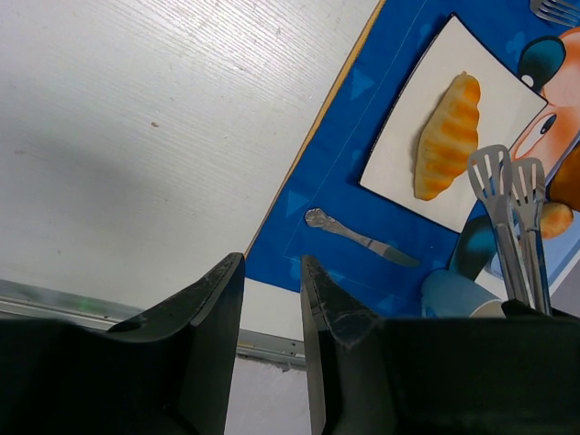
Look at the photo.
Q1. Is the croissant seen at (447,136) more than 74 cm from where the picture was taken?
A1. no

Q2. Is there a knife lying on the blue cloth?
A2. Yes, a knife is lying on the blue cloth.

Q3. Work out how far the point at (27,200) is from the camera's viewpoint.
A3. 33.7 cm

Q4. What distance separates the point at (342,203) from the camera?
A4. 46.5 cm

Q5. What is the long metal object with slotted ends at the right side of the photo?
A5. A pair of tongs

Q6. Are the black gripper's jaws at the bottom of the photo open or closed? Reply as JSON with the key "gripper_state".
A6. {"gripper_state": "open"}

Q7. Say whether the point at (306,16) is located less than 50 cm from the camera that shot this.
A7. yes

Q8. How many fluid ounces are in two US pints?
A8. Two US pints are 32 US fluid ounces.

